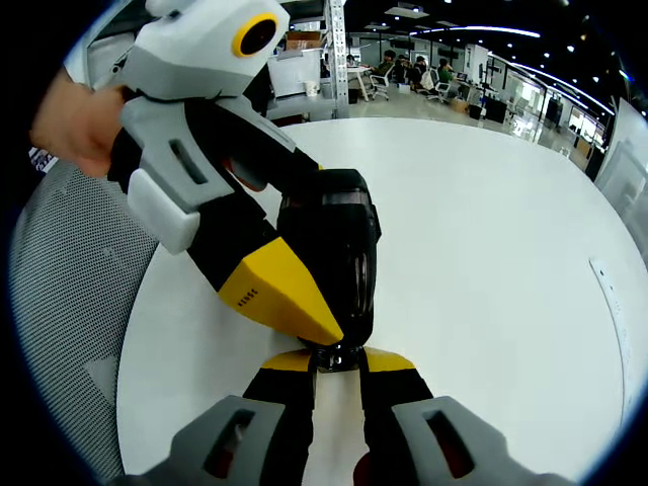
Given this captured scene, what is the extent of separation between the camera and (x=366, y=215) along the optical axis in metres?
0.089

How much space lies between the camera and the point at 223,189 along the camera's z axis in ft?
0.212

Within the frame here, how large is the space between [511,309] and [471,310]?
43mm

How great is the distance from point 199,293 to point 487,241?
26.9 centimetres

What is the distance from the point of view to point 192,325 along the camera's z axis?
13.9cm

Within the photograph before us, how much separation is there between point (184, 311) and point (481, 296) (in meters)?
0.244

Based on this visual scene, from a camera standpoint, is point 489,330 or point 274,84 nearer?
point 489,330

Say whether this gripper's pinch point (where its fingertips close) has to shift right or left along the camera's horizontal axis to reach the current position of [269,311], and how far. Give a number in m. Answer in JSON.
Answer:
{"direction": "left", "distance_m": 0.026}

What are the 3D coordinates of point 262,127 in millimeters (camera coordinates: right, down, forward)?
(-45, -78, 118)

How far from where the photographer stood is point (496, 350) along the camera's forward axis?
10.6 centimetres

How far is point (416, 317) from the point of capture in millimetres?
133

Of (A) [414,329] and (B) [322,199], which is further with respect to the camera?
(A) [414,329]

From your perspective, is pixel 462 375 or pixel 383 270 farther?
pixel 383 270

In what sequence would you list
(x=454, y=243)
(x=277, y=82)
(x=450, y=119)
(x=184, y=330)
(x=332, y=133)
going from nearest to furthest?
(x=184, y=330), (x=454, y=243), (x=332, y=133), (x=277, y=82), (x=450, y=119)

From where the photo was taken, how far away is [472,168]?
256 millimetres

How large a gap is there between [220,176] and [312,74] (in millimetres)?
1171

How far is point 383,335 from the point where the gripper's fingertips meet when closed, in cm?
3.0

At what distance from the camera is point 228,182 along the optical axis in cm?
6.8

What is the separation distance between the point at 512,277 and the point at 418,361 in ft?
0.391

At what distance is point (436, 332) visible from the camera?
0.408ft

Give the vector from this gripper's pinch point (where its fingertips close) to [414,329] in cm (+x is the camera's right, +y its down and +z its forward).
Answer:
(5.1, -0.8, 0.3)

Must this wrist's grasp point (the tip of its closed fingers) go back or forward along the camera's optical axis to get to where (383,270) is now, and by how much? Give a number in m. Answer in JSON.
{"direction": "forward", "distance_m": 0.035}

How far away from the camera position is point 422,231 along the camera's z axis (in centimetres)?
18.3

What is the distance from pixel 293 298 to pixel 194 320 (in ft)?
0.429

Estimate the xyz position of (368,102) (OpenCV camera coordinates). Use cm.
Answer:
(68.2, -277.3, 338.3)

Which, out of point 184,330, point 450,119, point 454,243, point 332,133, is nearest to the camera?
point 184,330

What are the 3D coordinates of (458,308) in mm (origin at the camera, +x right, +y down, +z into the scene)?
(92, 44, 133)
